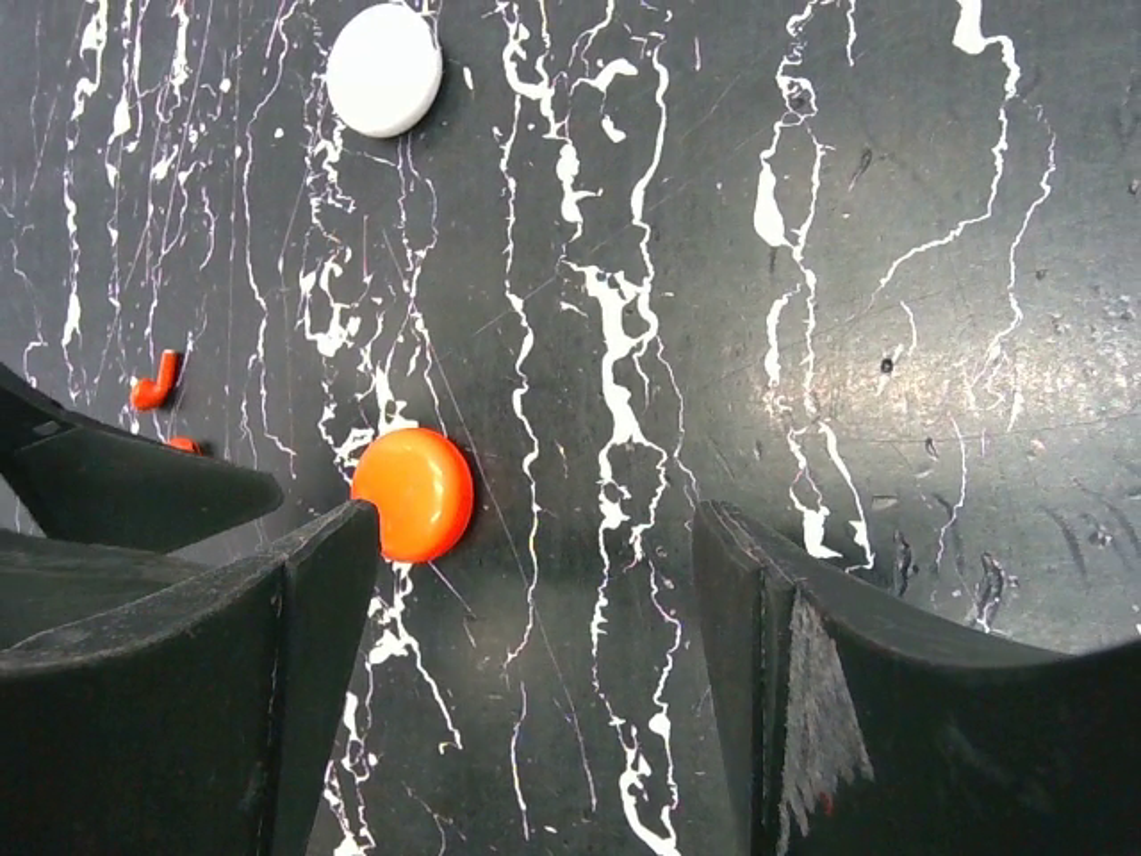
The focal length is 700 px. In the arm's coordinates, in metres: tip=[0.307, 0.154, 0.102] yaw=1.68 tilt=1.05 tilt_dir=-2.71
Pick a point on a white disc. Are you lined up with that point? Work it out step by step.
White disc: pixel (385, 61)
Spot straight below the gripper: (670, 507)
Offset right in the picture ≈ -0.106 m
Offset up in the picture ≈ 0.171 m
Picture right, in the arm's axes = (cos(yaw), sin(yaw)) = (cos(1.68), sin(1.68)) = (-0.109, 0.994)
Picture up, in the arm's axes = (-sin(yaw), cos(yaw)) = (-0.994, -0.109)
Move = offset right × picture right + offset up × picture up = -0.106 × (-0.109, 0.994) + 0.171 × (-0.994, -0.109) = (-0.158, -0.124) m
Goal = tip + move = (0.307, 0.154) + (-0.158, -0.124) = (0.149, 0.030) m
Length of the move = √((-0.158)² + (-0.124)²) = 0.201 m
Lined up (within 0.02 m)? 0.201 ≥ 0.02, so no
